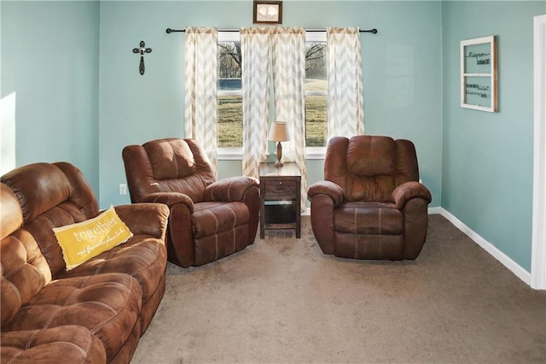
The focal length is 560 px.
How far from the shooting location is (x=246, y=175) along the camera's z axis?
6.07 meters

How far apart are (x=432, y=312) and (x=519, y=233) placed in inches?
46.7

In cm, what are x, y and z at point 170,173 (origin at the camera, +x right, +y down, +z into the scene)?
(-92, -8, 496)

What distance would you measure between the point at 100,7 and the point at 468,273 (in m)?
4.49

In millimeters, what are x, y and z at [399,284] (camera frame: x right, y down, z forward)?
(932, 756, 4090)

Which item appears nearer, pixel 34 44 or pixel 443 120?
pixel 34 44

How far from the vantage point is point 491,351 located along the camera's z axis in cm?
306

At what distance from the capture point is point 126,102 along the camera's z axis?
6.01 meters

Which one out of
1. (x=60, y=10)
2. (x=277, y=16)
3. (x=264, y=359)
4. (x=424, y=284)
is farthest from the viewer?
(x=277, y=16)

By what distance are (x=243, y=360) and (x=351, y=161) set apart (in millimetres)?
2643

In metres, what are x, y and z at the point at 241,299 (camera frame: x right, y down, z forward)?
(-0.22, 0.81, 3.85)

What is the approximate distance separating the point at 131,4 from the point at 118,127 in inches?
51.6

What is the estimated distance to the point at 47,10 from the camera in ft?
15.0

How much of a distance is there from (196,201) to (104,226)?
1.56 metres

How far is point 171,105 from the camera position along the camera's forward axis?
6031 mm

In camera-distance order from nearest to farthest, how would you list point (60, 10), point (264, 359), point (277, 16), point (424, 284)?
1. point (264, 359)
2. point (424, 284)
3. point (60, 10)
4. point (277, 16)

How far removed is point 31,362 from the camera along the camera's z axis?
203cm

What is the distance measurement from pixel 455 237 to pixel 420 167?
1.19 meters

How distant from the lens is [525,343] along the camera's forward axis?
10.3ft

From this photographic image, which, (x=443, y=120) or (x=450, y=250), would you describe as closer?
(x=450, y=250)

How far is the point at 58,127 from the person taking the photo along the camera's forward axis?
4910 millimetres

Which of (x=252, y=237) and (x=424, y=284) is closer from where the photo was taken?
(x=424, y=284)

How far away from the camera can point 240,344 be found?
10.5ft
